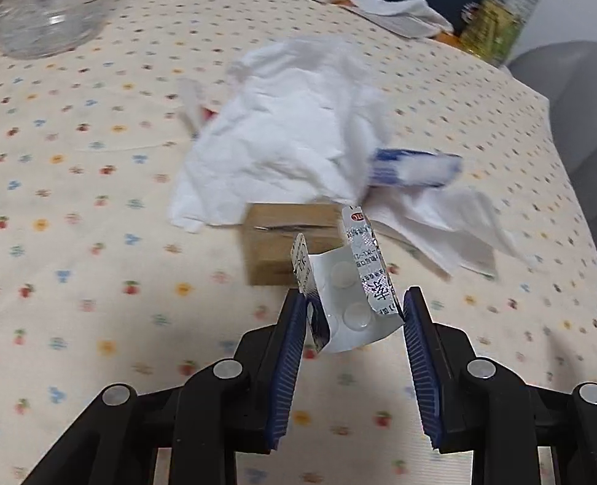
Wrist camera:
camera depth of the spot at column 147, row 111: 9.4 inches
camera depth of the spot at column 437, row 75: 15.9 inches
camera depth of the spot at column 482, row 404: 2.6 inches
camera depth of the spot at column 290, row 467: 5.4 inches
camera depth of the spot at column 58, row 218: 6.9 inches
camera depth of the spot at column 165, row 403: 3.1 inches
